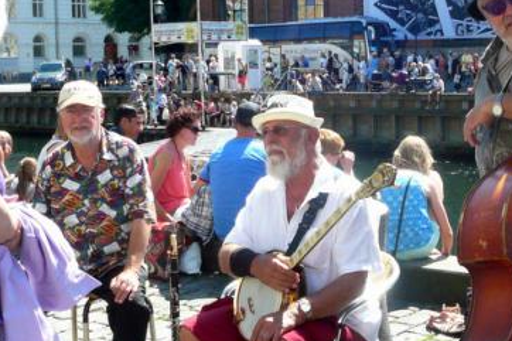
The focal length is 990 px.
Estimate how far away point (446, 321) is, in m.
6.57
